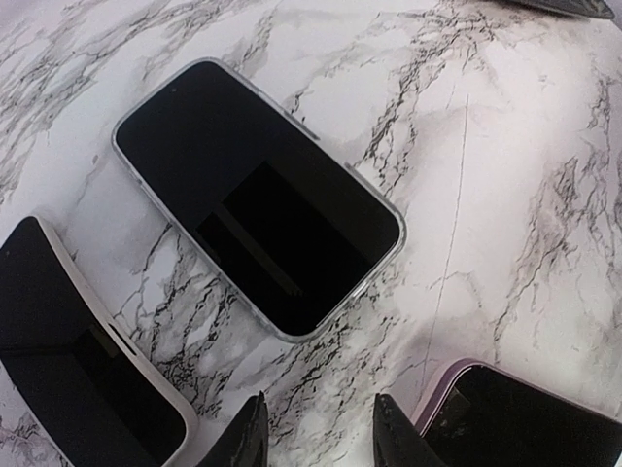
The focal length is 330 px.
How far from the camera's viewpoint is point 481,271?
0.146 m

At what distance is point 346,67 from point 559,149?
0.478ft

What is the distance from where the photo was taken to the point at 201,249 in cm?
13.5

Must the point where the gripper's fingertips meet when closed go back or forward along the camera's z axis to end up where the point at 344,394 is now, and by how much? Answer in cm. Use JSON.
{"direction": "forward", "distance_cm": 3.8}

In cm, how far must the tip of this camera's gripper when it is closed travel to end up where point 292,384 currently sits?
4.1

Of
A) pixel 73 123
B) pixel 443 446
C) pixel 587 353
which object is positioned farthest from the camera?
pixel 73 123

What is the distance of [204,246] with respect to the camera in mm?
135

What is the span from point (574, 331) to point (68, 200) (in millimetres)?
294

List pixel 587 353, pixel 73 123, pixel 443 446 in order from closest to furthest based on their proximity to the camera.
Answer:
pixel 443 446 < pixel 587 353 < pixel 73 123

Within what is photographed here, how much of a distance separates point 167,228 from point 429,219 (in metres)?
0.126

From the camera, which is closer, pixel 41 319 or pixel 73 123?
pixel 41 319

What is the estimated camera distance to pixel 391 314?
14.0 cm

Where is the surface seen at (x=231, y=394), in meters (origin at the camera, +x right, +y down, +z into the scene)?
(-0.037, 0.067, 0.129)

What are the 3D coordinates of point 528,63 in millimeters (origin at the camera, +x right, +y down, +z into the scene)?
(157, -132, 186)

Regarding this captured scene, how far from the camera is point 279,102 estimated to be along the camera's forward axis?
0.544ft

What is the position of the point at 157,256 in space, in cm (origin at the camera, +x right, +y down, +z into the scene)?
(-7.5, 0.8, 14.3)

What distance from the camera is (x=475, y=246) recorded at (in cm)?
14.9

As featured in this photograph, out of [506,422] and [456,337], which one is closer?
[506,422]

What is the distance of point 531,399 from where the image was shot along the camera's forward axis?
4.32 inches

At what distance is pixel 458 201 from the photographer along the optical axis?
15.5 centimetres

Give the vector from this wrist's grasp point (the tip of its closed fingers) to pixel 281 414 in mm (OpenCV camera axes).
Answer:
(-16, 22, 35)

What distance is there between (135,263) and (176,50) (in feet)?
0.457

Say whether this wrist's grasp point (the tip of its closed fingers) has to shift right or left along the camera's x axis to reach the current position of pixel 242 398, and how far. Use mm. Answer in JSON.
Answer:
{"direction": "left", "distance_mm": 33}

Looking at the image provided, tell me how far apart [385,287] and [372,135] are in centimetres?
7.7

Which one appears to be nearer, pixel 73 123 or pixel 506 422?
pixel 506 422

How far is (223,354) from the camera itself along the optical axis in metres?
0.134

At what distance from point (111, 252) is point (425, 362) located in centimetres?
15.9
